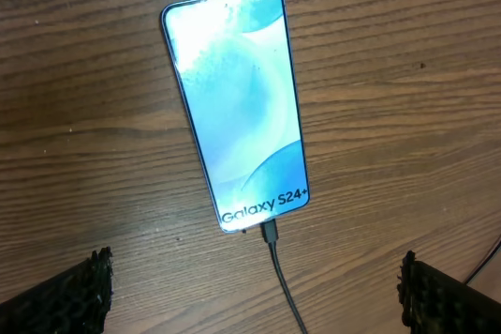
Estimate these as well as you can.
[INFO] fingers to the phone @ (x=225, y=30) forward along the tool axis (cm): 12.9
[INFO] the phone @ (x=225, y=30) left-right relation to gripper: left
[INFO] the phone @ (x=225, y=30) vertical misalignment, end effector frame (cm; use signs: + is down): -6.5
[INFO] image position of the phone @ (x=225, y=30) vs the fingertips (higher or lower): higher
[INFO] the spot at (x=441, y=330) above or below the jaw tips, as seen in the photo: below
